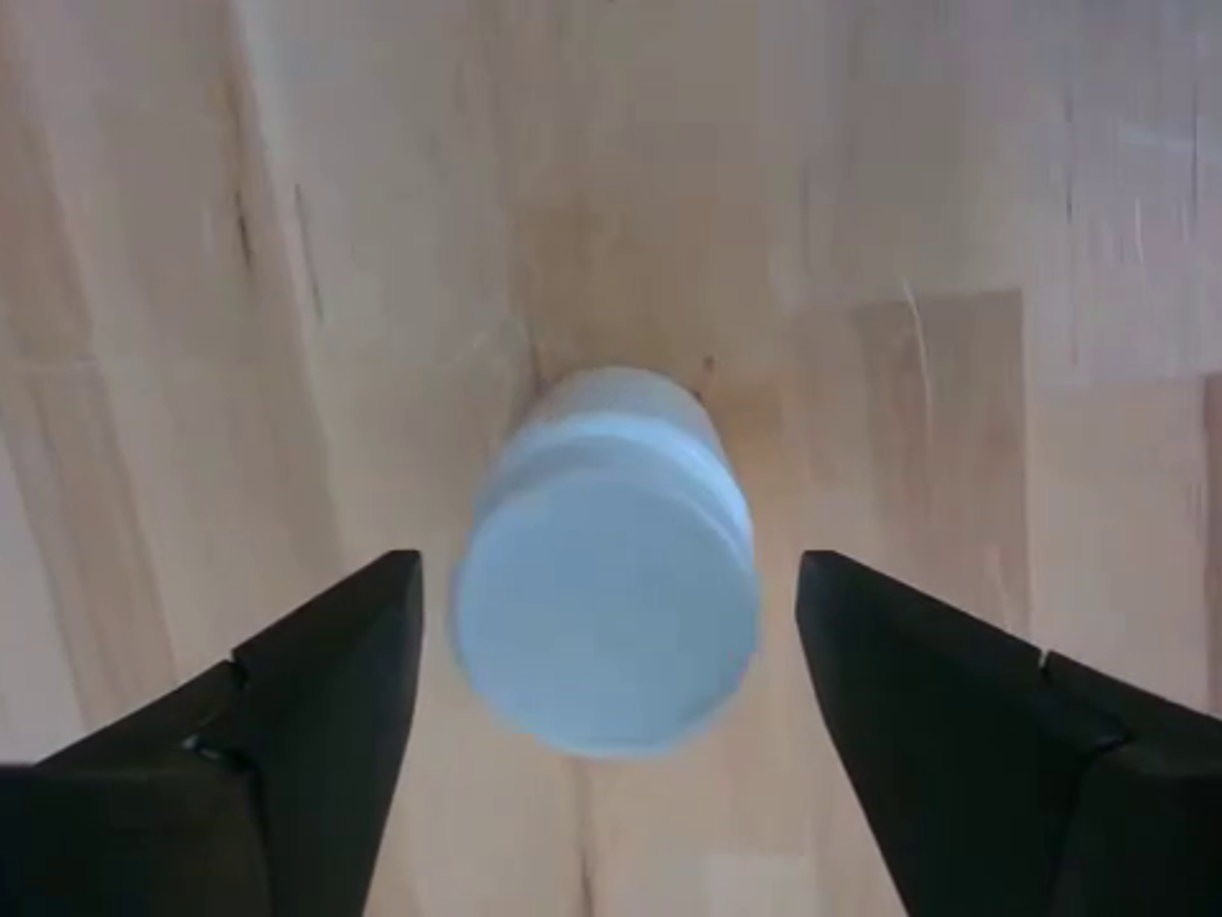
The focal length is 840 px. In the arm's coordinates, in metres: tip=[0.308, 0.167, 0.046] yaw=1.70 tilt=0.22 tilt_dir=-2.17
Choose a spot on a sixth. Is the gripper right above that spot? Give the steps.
Sixth: pixel (602, 561)
Where the gripper would land: (630, 597)
Gap right in the picture ≈ -0.002 m
Gap up in the picture ≈ 0.010 m
Picture right, in the arm's axes = (cos(yaw), sin(yaw)) = (cos(1.70), sin(1.70)) = (-0.129, 0.992)
Picture up, in the arm's axes = (-sin(yaw), cos(yaw)) = (-0.992, -0.129)
Move = gap right * picture right + gap up * picture up = -0.002 * (-0.129, 0.992) + 0.010 * (-0.992, -0.129) = (-0.010, -0.003) m
Goal = tip + move = (0.308, 0.167) + (-0.010, -0.003) = (0.298, 0.164) m
Distance to move = sqrt((-0.010)^2 + (-0.003)^2) = 0.010 m
Lined up (within 0.02 m)? 0.010 < 0.02, so yes
